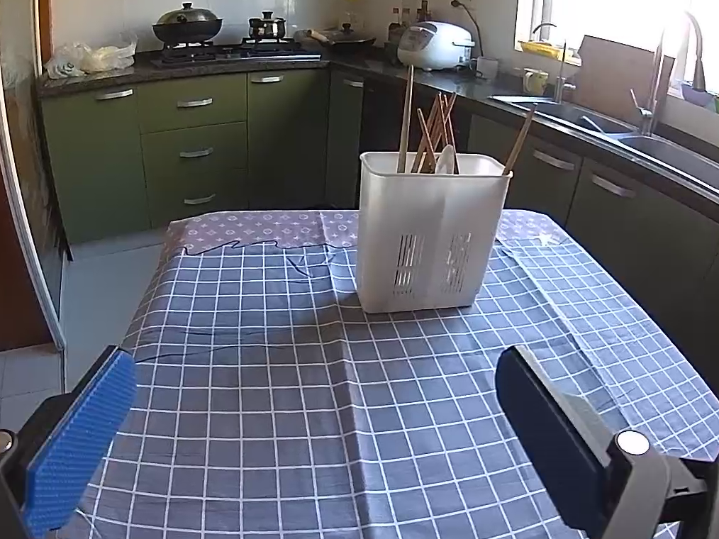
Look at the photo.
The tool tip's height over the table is 196mm.
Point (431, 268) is 56mm above the table.
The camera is 288mm above the table.
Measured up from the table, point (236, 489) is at 0mm.
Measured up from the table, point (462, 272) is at 48mm.
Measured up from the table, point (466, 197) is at 135mm.
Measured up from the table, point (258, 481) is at 0mm.
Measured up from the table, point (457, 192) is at 140mm.
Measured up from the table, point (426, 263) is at 62mm.
